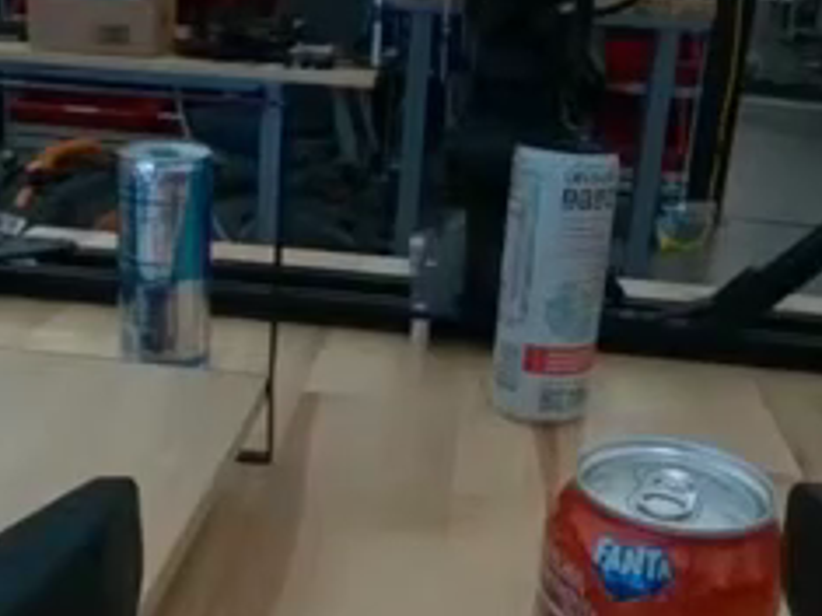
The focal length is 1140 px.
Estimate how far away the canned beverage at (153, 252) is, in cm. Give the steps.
Real size ~ 5.0 cm
Endpoints: (120, 252), (208, 252)
Size in pixels = 208 - 120 = 88 px
Depth = focal length * real size / size in pixels = 1140 * 5.0 / 88 = 64.8 cm
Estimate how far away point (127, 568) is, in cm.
9.6
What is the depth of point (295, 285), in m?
0.834
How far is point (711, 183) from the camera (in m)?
4.444
